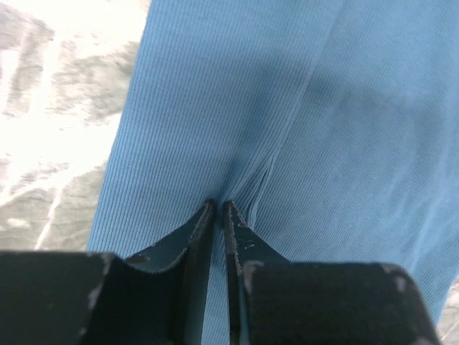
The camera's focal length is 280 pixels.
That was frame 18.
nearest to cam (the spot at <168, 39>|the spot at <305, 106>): spot at <168, 39>
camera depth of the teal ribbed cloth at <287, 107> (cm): 14.2
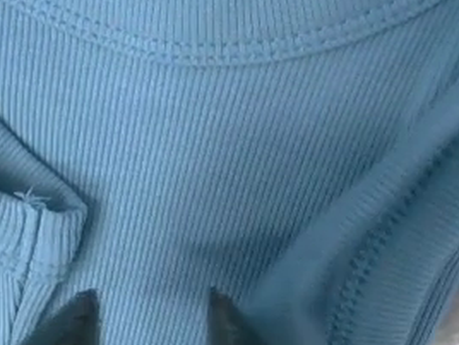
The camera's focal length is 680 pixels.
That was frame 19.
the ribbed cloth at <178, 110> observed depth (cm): 16.5
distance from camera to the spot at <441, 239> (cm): 15.5
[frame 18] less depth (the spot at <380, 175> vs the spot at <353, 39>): spot at <353, 39>
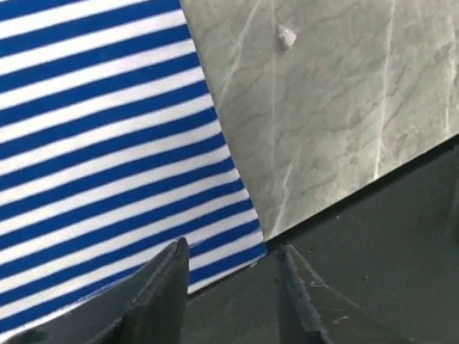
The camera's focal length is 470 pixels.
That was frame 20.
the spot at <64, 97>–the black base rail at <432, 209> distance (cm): 16.9
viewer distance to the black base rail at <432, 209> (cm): 21.9
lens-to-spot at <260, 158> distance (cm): 18.4
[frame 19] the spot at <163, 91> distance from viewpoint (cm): 16.5
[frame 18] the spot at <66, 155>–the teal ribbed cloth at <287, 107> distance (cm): 10.7
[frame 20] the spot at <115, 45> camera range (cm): 15.6
